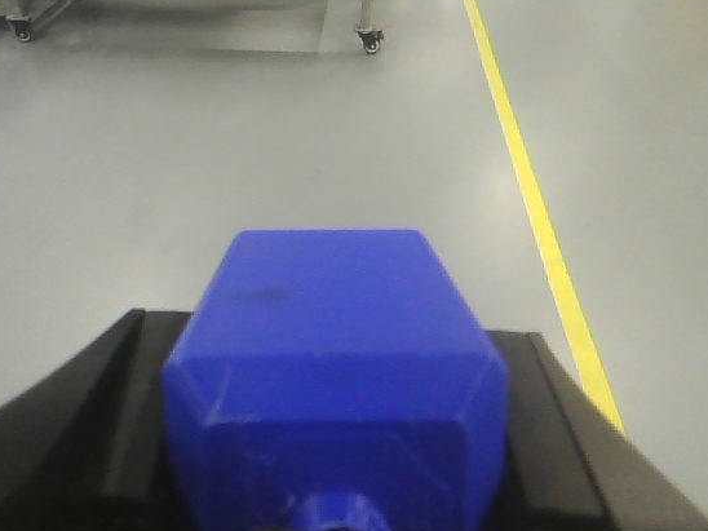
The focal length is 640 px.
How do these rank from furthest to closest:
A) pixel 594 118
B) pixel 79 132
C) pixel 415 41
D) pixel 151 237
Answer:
pixel 415 41
pixel 594 118
pixel 79 132
pixel 151 237

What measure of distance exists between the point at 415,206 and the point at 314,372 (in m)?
1.745

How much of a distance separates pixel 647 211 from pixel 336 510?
193.1 cm

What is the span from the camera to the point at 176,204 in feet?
5.831

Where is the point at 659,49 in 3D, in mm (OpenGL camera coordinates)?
(1213, 861, -2582)

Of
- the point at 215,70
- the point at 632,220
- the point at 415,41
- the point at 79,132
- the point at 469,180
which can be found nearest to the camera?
the point at 632,220

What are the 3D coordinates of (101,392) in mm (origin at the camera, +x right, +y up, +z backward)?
(-39, -20, -99)

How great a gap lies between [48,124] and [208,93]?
549 mm

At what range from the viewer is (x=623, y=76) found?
2404 mm

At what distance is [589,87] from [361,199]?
3.565 feet

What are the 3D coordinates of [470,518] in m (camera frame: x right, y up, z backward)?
(0.015, -0.033, -0.087)

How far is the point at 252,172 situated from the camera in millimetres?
1904

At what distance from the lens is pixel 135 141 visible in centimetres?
200.5

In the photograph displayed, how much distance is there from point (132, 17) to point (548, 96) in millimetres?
1803

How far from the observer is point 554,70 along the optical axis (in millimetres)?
2443

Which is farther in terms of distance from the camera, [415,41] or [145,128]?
[415,41]

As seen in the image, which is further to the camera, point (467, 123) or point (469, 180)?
point (467, 123)

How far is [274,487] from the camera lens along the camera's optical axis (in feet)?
0.272

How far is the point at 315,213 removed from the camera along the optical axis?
5.814 ft

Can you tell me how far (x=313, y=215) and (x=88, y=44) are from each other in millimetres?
1451

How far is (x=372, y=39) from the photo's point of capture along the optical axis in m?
2.476

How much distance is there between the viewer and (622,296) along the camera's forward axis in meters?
1.582

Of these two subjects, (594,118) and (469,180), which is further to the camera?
(594,118)
